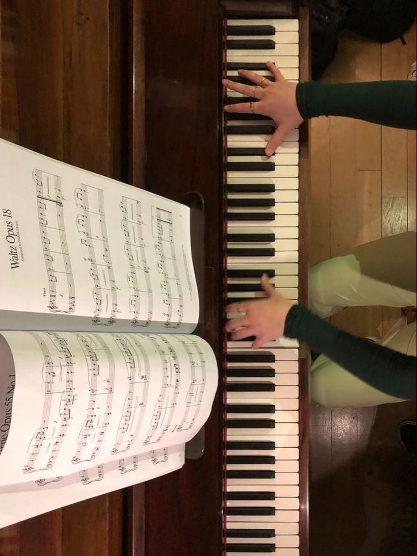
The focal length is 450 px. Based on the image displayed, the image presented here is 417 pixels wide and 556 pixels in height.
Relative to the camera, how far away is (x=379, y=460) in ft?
5.35

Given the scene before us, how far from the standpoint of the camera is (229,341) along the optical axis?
1106 mm

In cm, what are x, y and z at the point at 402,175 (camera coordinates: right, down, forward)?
(74, -39, 170)

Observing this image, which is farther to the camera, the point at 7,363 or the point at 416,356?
the point at 416,356

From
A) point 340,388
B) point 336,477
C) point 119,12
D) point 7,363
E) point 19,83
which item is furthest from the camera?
point 336,477

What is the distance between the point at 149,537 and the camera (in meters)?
1.03

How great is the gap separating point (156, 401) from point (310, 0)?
3.24 ft

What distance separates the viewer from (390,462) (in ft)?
5.34

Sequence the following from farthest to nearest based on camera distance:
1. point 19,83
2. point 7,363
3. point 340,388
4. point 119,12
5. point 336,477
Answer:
point 336,477, point 340,388, point 119,12, point 19,83, point 7,363

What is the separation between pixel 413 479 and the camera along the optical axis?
5.28 ft

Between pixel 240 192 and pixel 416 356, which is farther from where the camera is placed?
pixel 240 192

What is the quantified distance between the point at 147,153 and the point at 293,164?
0.36 m

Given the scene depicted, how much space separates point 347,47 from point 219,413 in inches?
58.0

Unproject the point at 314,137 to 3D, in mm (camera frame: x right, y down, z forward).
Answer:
(405, -536, 1703)

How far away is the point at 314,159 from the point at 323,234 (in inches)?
11.5

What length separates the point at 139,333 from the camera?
0.86 meters

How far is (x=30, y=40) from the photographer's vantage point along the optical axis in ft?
2.68

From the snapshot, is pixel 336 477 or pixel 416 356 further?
pixel 336 477

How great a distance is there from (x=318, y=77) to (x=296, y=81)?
717mm

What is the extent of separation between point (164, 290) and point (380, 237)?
1.10 m

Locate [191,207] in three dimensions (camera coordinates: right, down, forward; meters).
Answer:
(-0.04, -0.16, 1.03)

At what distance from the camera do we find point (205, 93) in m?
1.04

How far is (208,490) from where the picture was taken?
41.2 inches
